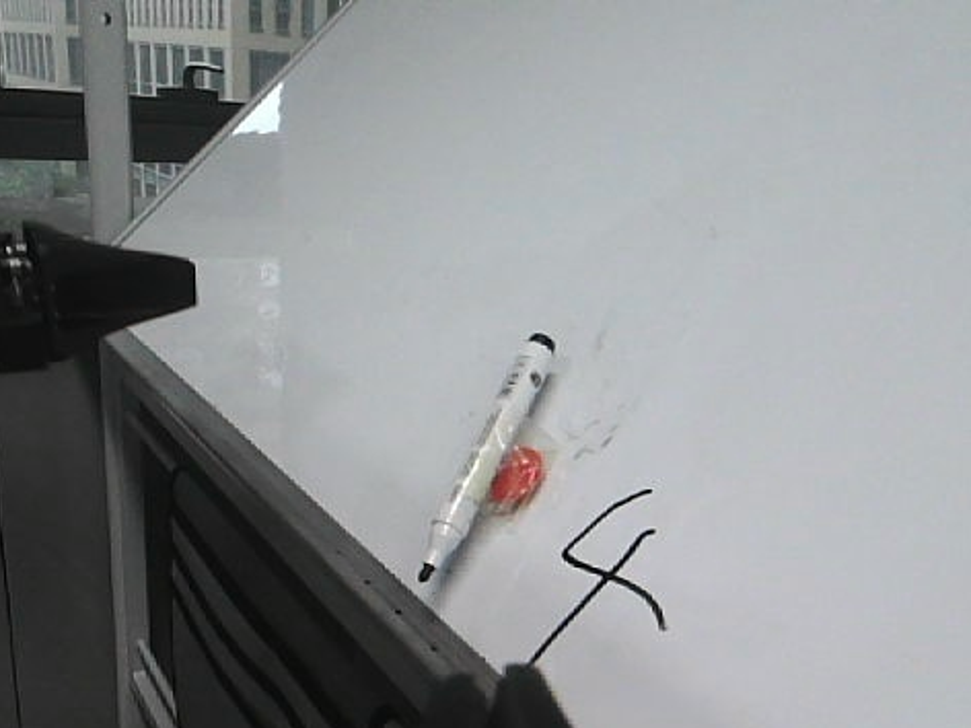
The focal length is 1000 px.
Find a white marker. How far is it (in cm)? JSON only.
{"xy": [529, 371], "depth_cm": 45.6}
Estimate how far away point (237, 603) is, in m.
0.706
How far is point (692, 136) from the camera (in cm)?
51.6
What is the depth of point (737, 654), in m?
0.329
